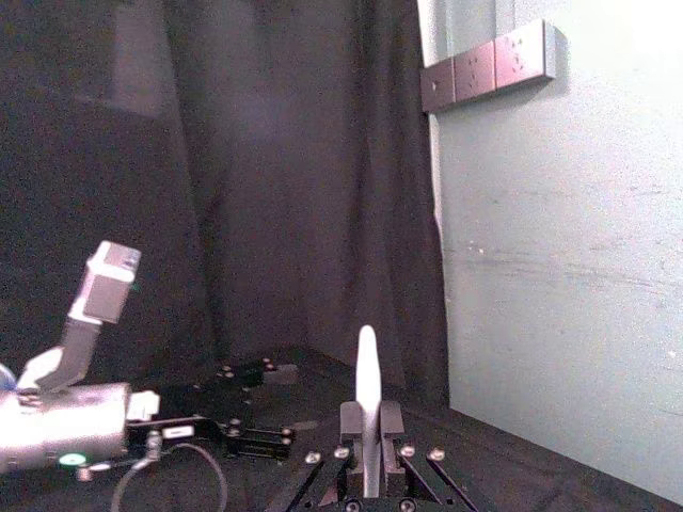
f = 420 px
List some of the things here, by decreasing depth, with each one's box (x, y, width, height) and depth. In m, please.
- black curtain: [165, 0, 282, 402]; 0.830 m
- wall power socket: [454, 42, 42, 60]; 0.760 m
- wall power socket: [494, 19, 62, 70]; 0.681 m
- black curtain: [0, 0, 216, 386]; 0.674 m

